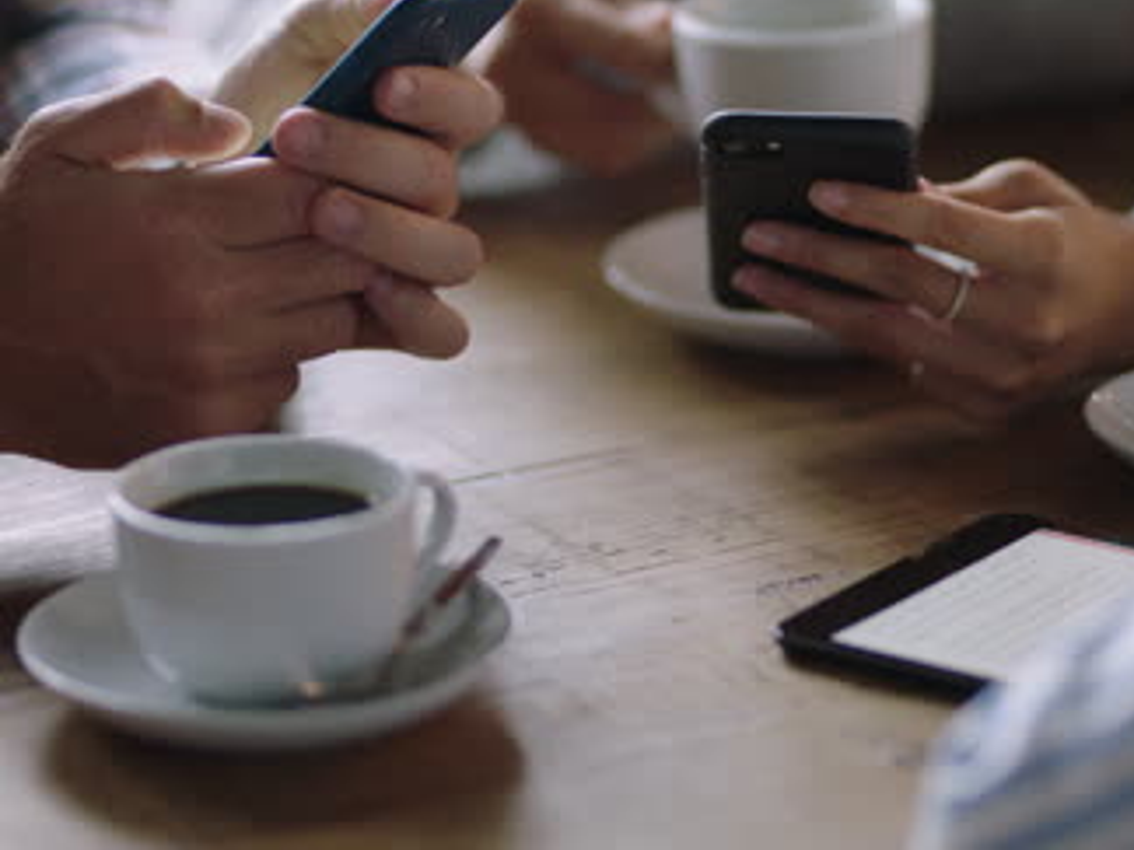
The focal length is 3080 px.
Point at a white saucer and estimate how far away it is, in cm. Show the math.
Pixel: (169, 715)
Edges: (26, 666), (474, 680)
Size in pixels = √((474 - 26)² + (680 - 666)²) = 448 px
True size ≈ 14.0 cm
Depth = focal length · true size / size in pixels = 3080 · 14.0 / 448 = 96.2 cm
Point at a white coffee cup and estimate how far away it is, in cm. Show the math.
Pixel: (271, 568)
Edges: (120, 585), (446, 543)
Size in pixels = √((446 - 120)² + (585 - 543)²) = 329 px
True size ≈ 9.9 cm
Depth = focal length · true size / size in pixels = 3080 · 9.9 / 329 = 92.7 cm
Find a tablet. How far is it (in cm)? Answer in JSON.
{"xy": [974, 603], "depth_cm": 101.5}
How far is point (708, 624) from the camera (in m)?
1.026
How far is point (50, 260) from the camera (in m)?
1.119
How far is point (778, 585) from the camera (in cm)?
105.5
